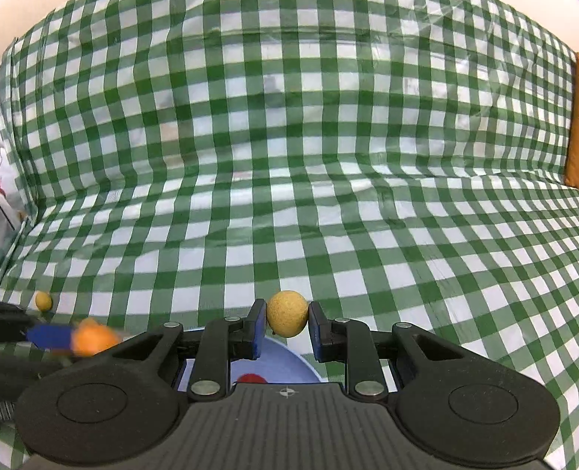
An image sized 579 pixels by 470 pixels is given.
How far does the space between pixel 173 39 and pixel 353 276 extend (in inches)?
17.14

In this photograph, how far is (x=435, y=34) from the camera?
0.358 m

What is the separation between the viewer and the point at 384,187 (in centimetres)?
40.3

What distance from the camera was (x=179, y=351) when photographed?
8.1 cm

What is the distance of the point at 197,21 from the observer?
0.321 metres

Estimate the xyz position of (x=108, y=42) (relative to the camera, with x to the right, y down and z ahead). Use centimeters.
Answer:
(-30.9, -33.3, 31.3)

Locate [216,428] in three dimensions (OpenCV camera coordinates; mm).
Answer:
(-14, 37, 43)

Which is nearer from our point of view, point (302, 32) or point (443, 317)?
point (443, 317)

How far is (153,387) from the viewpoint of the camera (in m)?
0.052

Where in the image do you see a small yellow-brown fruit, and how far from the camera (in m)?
(287, 314), 0.132 m

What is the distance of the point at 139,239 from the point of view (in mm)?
353

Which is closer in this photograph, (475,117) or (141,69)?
(141,69)

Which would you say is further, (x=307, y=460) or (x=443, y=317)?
(x=443, y=317)

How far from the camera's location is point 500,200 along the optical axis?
1.369 ft

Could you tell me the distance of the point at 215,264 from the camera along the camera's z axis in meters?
0.320

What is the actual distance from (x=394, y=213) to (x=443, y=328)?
18.9 cm

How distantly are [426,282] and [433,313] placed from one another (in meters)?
0.040

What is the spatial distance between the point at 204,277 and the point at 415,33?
0.521 meters
